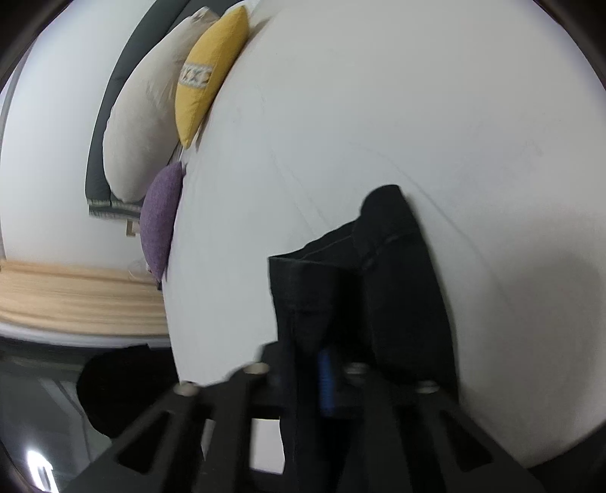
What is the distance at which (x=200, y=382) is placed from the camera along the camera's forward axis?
1.261 ft

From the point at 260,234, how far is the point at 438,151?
0.170m

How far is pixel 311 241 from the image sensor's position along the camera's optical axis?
16.1cm

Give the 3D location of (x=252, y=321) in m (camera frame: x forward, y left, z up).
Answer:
(0.221, 0.052, -0.056)

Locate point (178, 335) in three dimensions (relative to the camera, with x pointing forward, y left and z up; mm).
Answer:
(572, 359, -202)

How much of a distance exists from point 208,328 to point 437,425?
1.147ft

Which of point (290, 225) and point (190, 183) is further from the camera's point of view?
point (190, 183)

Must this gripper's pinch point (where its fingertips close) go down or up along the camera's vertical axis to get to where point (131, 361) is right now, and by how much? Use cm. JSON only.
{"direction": "down", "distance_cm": 49.3}

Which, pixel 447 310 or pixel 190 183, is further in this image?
pixel 190 183

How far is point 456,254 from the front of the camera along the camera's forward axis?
0.280 ft

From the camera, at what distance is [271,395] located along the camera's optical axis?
0.072 m

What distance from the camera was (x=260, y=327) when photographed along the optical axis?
0.207 m

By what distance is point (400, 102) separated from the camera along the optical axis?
0.347 ft

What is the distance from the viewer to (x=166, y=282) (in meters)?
0.813

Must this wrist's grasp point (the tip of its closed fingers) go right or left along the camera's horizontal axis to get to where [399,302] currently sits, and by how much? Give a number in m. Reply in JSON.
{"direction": "right", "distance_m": 0.041}

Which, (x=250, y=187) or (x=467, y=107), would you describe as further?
(x=250, y=187)

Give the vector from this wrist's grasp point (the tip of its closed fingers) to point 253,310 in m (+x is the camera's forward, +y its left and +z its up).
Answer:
(0.091, 0.051, -0.008)

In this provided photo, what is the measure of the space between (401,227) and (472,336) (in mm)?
59

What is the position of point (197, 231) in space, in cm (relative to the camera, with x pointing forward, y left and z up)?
(43.4, 21.8, 6.7)

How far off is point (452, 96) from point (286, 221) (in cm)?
15.0

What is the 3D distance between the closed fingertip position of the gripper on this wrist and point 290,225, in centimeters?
8.5

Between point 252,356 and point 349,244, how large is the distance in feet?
0.514

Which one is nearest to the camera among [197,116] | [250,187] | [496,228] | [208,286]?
[496,228]

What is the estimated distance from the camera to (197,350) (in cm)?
39.9

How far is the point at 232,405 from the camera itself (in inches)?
2.37

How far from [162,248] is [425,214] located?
2.914ft

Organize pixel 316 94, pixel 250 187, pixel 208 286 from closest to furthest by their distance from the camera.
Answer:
1. pixel 316 94
2. pixel 250 187
3. pixel 208 286
